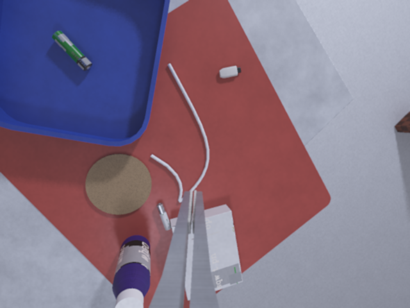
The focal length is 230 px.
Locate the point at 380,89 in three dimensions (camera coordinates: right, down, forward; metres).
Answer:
(1.209, -0.443, 1.567)

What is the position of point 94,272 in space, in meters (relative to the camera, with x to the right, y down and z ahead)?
(-0.173, 0.186, 0.356)

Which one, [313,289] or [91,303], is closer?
[91,303]

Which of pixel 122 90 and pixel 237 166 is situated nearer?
pixel 122 90

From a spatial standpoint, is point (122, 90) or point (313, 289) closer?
point (122, 90)

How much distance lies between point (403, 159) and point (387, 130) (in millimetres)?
286

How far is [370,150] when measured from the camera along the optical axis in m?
1.63

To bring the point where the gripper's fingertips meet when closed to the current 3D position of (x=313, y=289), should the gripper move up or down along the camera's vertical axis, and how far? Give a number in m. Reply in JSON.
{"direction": "down", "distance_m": 0.998}

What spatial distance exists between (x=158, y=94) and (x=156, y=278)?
29.8 cm

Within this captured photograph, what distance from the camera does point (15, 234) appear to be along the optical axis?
0.32m

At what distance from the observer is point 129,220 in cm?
35.4

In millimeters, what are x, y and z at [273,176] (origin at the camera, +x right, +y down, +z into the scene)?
(121, 39, 400)

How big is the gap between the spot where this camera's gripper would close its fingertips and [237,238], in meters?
0.30

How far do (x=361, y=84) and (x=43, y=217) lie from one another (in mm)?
1837

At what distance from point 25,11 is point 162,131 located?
0.22m

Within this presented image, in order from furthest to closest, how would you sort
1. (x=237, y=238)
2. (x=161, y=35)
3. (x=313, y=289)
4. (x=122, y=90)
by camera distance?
1. (x=313, y=289)
2. (x=237, y=238)
3. (x=122, y=90)
4. (x=161, y=35)

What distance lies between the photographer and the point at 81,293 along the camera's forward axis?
356mm

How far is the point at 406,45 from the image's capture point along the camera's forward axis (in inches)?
61.32

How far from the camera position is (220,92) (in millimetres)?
355

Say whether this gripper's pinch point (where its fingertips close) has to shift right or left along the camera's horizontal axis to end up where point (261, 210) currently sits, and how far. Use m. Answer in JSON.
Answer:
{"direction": "right", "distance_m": 0.108}

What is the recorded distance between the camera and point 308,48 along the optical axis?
377 mm

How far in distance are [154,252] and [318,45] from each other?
1.431 feet

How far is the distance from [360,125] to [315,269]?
1.09m

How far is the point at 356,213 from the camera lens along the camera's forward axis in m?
1.70

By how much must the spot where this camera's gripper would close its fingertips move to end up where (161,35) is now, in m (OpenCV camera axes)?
(-0.048, -0.176, 0.151)

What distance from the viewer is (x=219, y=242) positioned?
1.195 feet

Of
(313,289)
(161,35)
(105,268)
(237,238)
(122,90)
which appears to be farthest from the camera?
(313,289)
